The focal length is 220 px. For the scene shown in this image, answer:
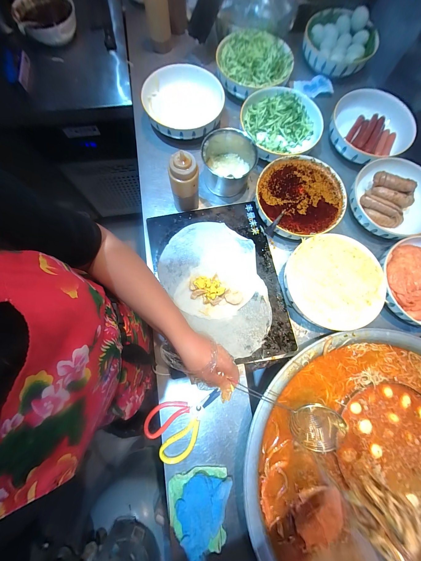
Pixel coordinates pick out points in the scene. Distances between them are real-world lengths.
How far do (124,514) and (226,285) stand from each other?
77.0cm

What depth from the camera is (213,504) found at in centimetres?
43.1

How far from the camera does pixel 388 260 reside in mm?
552

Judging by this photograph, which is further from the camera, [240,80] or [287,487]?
[240,80]

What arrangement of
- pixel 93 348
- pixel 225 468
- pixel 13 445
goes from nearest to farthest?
pixel 13 445 → pixel 93 348 → pixel 225 468

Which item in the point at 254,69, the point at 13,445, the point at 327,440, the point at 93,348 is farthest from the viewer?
the point at 254,69

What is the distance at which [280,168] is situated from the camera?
59.2 centimetres

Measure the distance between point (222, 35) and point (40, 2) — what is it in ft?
1.801

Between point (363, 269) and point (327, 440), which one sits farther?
point (363, 269)

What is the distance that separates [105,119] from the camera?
0.697 m

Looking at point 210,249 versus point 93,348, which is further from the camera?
point 210,249

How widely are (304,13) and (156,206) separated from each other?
3.105ft

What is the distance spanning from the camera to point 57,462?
190mm

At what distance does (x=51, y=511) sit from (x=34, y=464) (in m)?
1.344

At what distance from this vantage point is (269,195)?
565 mm

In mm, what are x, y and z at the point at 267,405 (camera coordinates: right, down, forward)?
(117, 256, 444)

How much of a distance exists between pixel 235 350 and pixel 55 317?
38.5 cm

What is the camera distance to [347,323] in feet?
1.668

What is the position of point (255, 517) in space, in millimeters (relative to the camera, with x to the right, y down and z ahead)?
(83, 441, 402)

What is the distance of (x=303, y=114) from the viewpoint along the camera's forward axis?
2.121ft

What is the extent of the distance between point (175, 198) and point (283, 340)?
18.26 inches

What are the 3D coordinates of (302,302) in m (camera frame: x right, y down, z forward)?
(0.217, 0.052, 0.509)

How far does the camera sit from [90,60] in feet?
2.194
